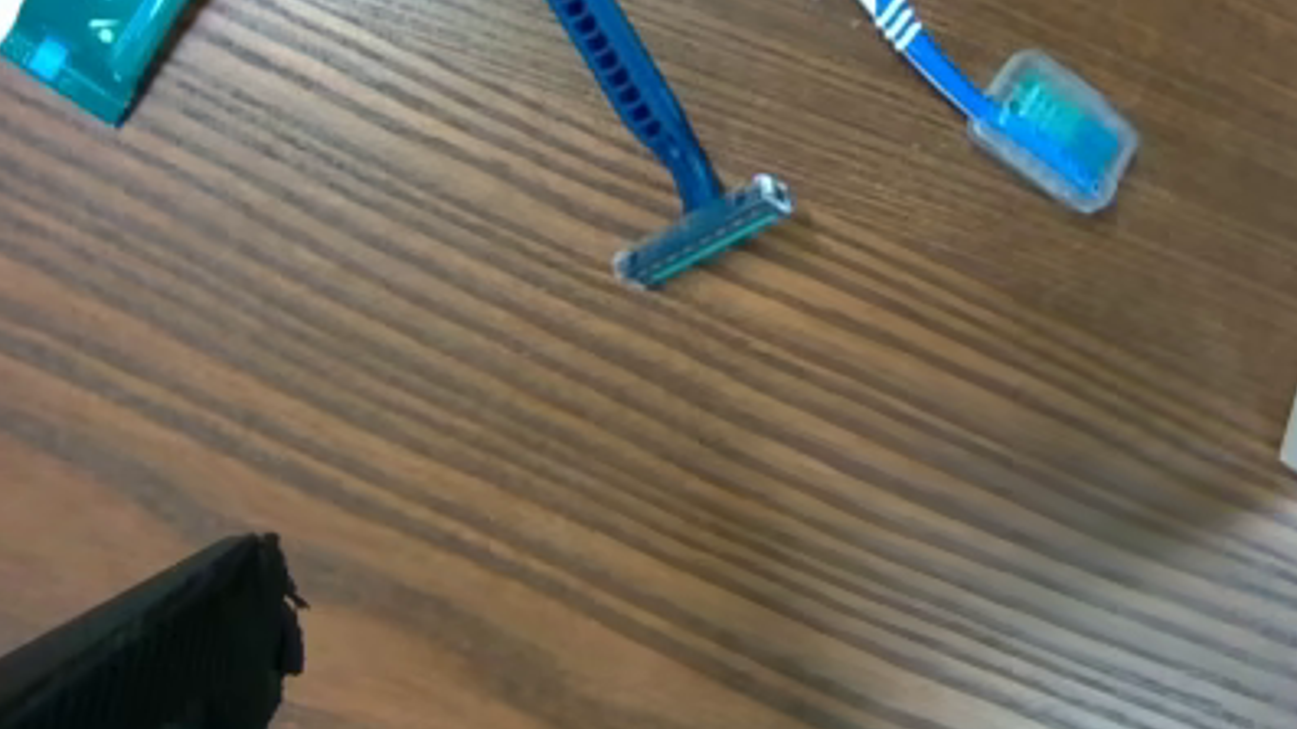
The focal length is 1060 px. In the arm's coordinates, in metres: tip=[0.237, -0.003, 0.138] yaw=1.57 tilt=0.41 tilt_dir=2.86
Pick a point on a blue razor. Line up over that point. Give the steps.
Blue razor: at (726, 217)
Going straight down, the gripper lands at: (724, 319)
Offset right in the picture: about 0.000 m
Offset up in the picture: about 0.025 m
Picture right, in the arm's axes = (cos(yaw), sin(yaw)) = (cos(1.57), sin(1.57)) = (0.001, 1.000)
Picture up, in the arm's axes = (-sin(yaw), cos(yaw)) = (-1.000, 0.001)
Move = offset right * picture right + offset up * picture up = 0.000 * (0.001, 1.000) + 0.025 * (-1.000, 0.001) = (-0.025, 0.000) m
Target = tip + move = (0.237, -0.003) + (-0.025, 0.000) = (0.212, -0.003) m
Length of the move = sqrt((-0.025)^2 + 0.000^2) = 0.025 m
Lined up before moving (within 0.02 m)? 0.025 >= 0.02, so no
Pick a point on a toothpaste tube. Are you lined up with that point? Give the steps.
Toothpaste tube: at (80, 4)
Going straight down, the gripper lands at: (724, 319)
Offset right in the picture: about -0.132 m
Offset up in the picture: about 0.068 m
Picture right, in the arm's axes = (cos(yaw), sin(yaw)) = (cos(1.57), sin(1.57)) = (0.001, 1.000)
Picture up, in the arm's axes = (-sin(yaw), cos(yaw)) = (-1.000, 0.001)
Move = offset right * picture right + offset up * picture up = -0.132 * (0.001, 1.000) + 0.068 * (-1.000, 0.001) = (-0.068, -0.132) m
Target = tip + move = (0.237, -0.003) + (-0.068, -0.132) = (0.169, -0.135) m
Length of the move = sqrt((-0.068)^2 + (-0.132)^2) = 0.148 m
Lined up (within 0.02 m)? 0.148 >= 0.02, so no
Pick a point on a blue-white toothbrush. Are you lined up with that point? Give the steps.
Blue-white toothbrush: at (1047, 125)
Going straight down, the gripper lands at: (724, 319)
Offset right in the picture: about 0.073 m
Offset up in the picture: about 0.045 m
Picture right, in the arm's axes = (cos(yaw), sin(yaw)) = (cos(1.57), sin(1.57)) = (0.001, 1.000)
Picture up, in the arm's axes = (-sin(yaw), cos(yaw)) = (-1.000, 0.001)
Move = offset right * picture right + offset up * picture up = 0.073 * (0.001, 1.000) + 0.045 * (-1.000, 0.001) = (-0.045, 0.073) m
Target = tip + move = (0.237, -0.003) + (-0.045, 0.073) = (0.192, 0.070) m
Length of the move = sqrt((-0.045)^2 + 0.073^2) = 0.086 m
Lined up (within 0.02 m)? 0.086 >= 0.02, so no
